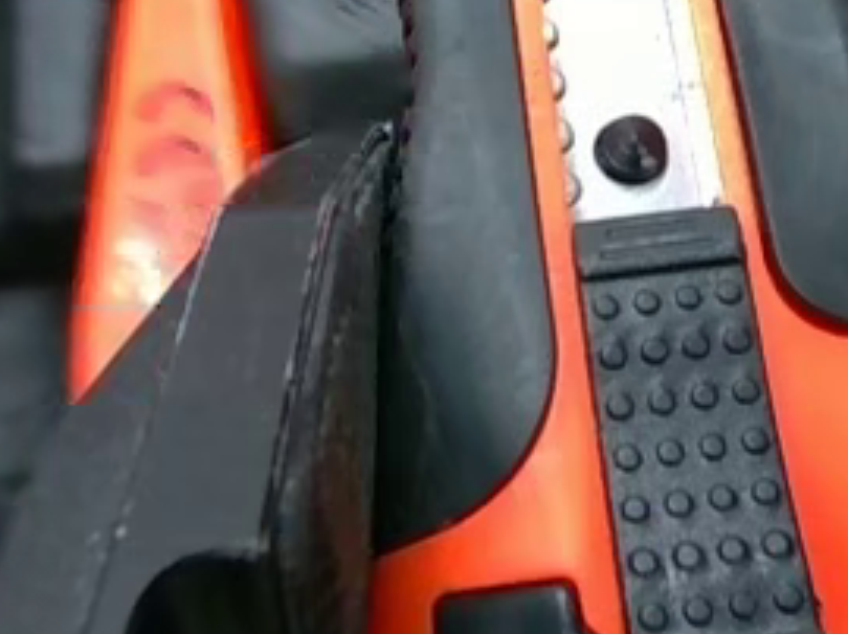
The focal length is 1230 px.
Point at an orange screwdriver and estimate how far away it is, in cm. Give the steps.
Location: (180, 108)
Endpoints: (111, 36), (252, 54)
Apparent size = √((252 − 111)² + (54 − 36)²) = 142 px
Real size ≈ 1.2 cm
Depth = focal length × real size / apparent size = 1230 × 1.2 / 142 = 10.4 cm
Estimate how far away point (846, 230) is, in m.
0.09
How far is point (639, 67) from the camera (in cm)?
9.1
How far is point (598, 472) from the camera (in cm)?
7.9
